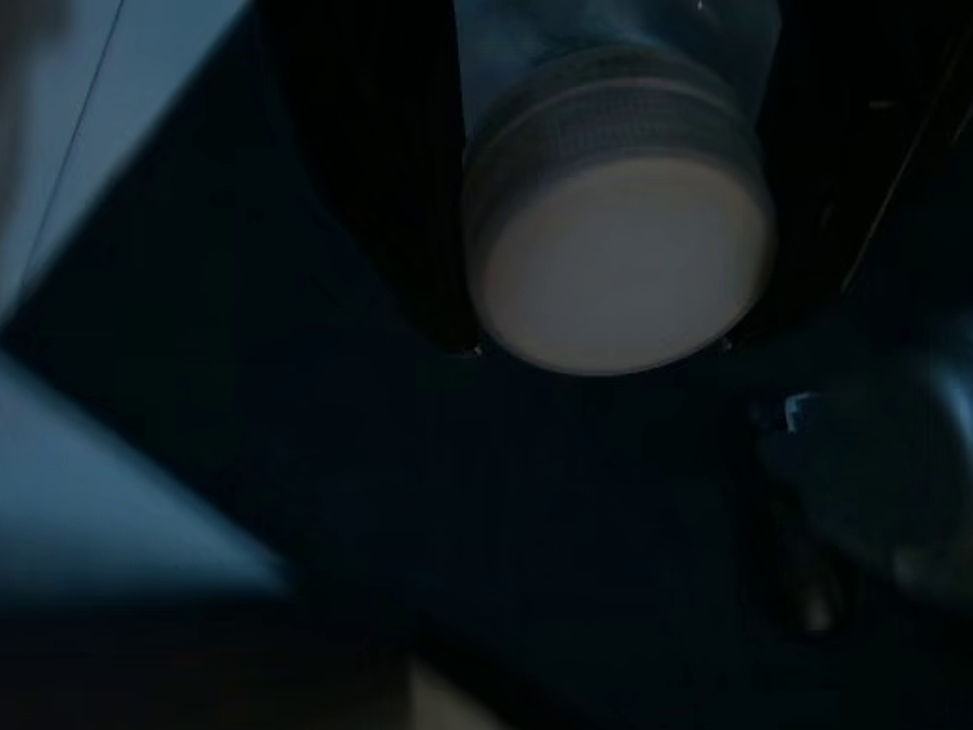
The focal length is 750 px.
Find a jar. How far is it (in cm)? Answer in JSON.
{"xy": [617, 229], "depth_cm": 7.3}
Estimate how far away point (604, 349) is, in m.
0.085
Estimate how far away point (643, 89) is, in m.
0.068
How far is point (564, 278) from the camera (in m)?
0.078
